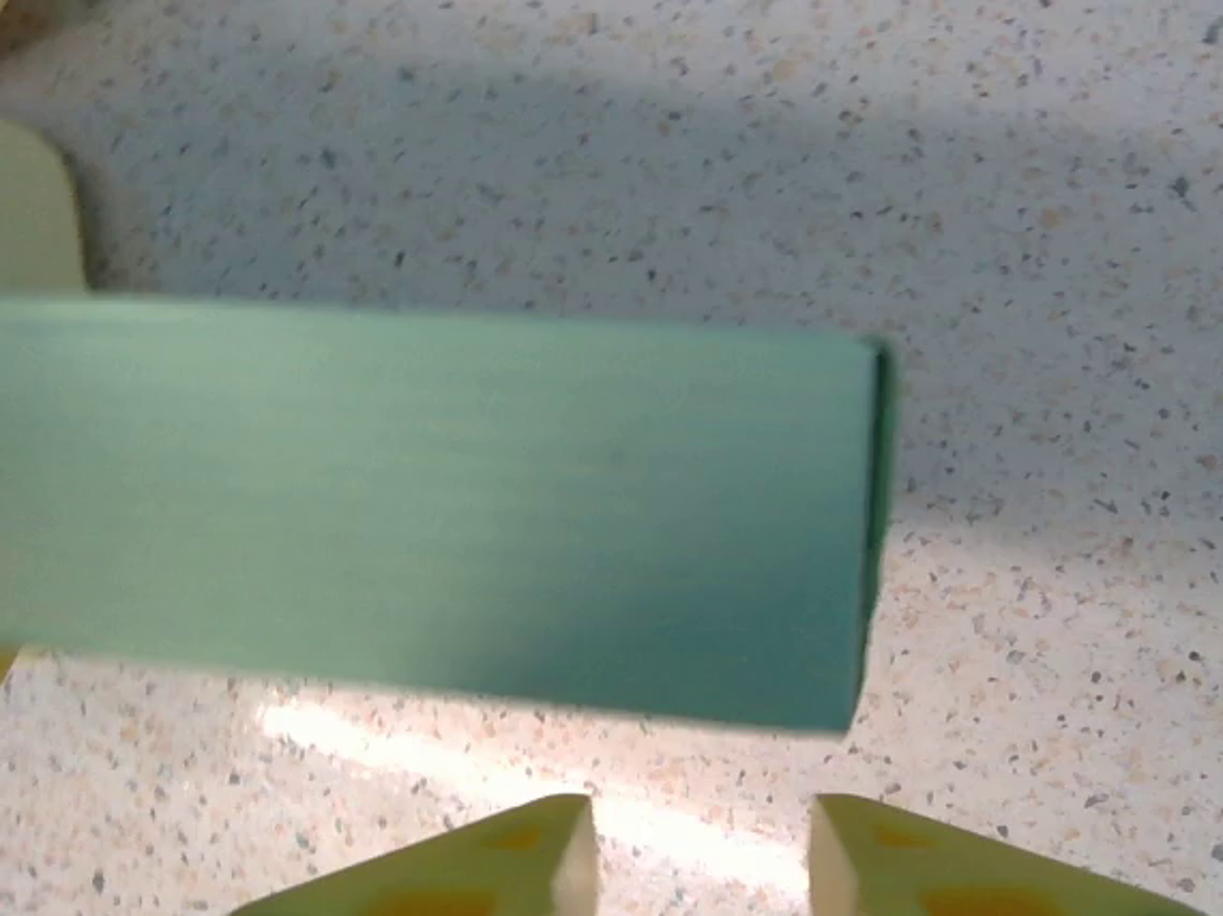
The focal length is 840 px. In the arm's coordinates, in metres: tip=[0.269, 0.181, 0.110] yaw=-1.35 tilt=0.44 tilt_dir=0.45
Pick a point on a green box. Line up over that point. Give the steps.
Green box: at (565, 513)
Where the gripper would land: (745, 661)
Error right in the picture ≈ -0.013 m
Error up in the picture ≈ 0.036 m
Picture right, in the arm's axes = (cos(yaw), sin(yaw)) = (cos(-1.35), sin(-1.35)) = (0.219, -0.976)
Picture up, in the arm's axes = (-sin(yaw), cos(yaw)) = (0.976, 0.219)
Move = error right × picture right + error up × picture up = -0.013 × (0.219, -0.976) + 0.036 × (0.976, 0.219) = (0.032, 0.021) m
Target = tip + move = (0.269, 0.181) + (0.032, 0.021) = (0.301, 0.202) m
Distance to move = √(0.032² + 0.021²) = 0.038 m
Lined up already (within 0.02 m)? 0.038 ≥ 0.02, so no
